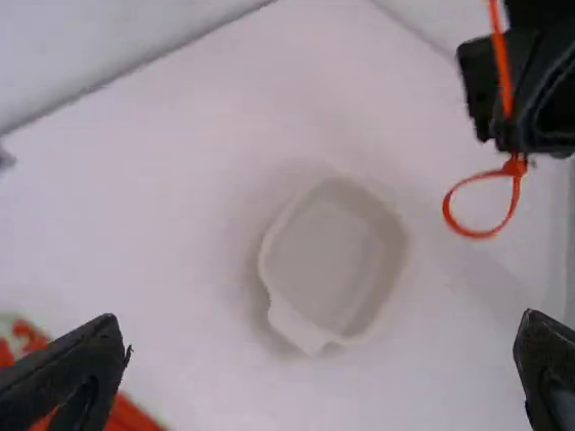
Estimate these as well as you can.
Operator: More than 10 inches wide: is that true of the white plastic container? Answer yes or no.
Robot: No.
